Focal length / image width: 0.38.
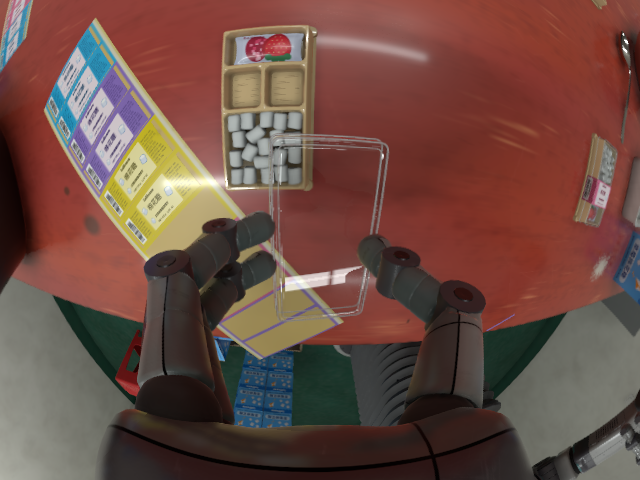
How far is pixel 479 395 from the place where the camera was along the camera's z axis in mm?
43

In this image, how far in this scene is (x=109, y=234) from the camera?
18.2cm

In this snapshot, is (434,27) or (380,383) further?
(380,383)

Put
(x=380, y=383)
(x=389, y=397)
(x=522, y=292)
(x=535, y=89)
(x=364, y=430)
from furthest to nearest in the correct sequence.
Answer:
(x=380, y=383), (x=389, y=397), (x=522, y=292), (x=535, y=89), (x=364, y=430)

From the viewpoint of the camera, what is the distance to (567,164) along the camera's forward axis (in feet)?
0.52

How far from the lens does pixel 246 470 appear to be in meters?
0.02

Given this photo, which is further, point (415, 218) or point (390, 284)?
point (415, 218)

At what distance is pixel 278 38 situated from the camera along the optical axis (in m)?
0.11

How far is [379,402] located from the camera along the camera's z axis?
0.54 meters

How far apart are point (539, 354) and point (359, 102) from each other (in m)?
2.78

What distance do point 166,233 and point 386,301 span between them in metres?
0.21

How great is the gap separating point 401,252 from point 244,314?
179mm

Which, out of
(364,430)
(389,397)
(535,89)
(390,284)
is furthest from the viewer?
(389,397)

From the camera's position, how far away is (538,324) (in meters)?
1.50

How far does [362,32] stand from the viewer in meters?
0.12

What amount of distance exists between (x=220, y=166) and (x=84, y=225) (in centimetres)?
18.7

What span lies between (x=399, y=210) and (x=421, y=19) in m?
0.15

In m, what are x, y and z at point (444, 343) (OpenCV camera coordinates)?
(0.036, 0.030, 0.060)

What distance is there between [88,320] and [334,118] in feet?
8.01

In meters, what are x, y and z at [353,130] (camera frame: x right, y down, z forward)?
(0.023, -0.075, 0.154)

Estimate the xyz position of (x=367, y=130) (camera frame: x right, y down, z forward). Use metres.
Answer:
(0.033, -0.075, 0.154)

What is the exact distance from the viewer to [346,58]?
13.0 cm

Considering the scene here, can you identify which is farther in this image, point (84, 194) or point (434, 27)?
point (84, 194)
